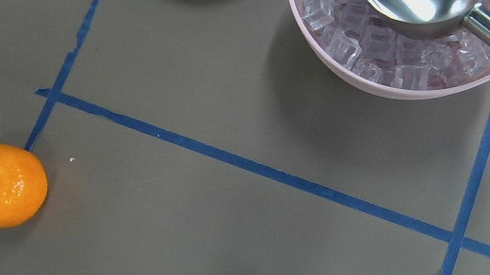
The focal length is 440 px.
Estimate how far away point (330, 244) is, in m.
0.39
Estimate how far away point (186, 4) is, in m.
0.44
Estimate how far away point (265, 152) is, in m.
0.41
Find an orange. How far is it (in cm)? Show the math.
Position in the image: (18, 176)
Endpoints: (18, 148), (18, 224)
Apparent size = 224 - 148 = 76 px
Physical size ≈ 6.6 cm
Distance from the camera = focal length * physical size / apparent size = 440 * 6.6 / 76 = 38.2 cm
